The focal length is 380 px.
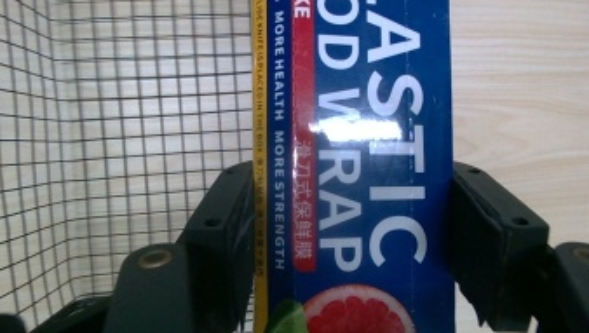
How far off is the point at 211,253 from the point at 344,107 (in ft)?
0.142

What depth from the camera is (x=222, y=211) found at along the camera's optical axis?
0.078 m

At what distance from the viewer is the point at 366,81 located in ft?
0.290

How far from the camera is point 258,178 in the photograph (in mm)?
90

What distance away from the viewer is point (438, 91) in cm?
9.1

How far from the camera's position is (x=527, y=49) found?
26.8cm

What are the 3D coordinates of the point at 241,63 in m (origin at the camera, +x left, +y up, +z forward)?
(0.036, 0.070, 0.258)

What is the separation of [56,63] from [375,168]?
0.245 metres

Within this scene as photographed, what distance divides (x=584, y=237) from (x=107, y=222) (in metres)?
0.351

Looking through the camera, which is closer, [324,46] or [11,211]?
[324,46]

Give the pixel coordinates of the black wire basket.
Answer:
(101, 131)

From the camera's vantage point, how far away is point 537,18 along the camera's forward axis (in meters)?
0.267

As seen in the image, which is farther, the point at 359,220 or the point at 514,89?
the point at 514,89

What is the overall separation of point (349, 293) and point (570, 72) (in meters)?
0.289

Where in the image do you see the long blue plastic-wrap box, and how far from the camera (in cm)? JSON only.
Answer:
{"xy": [363, 131], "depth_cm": 8.7}

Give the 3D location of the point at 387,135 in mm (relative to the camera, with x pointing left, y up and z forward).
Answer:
(-22, 7, 88)

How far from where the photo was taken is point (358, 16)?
8.9 centimetres

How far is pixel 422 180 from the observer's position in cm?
8.9
